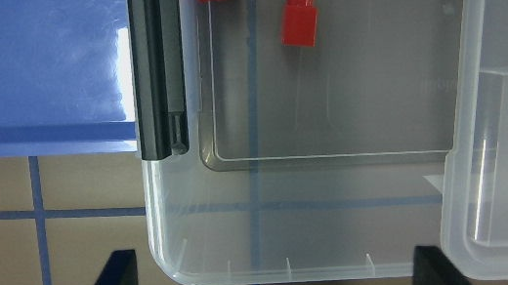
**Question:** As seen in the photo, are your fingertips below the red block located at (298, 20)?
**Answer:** Yes.

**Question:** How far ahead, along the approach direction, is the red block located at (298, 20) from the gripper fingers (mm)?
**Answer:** About 282 millimetres.

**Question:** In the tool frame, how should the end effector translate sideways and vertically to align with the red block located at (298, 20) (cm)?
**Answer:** Right: 4.4 centimetres, up: 9.8 centimetres.

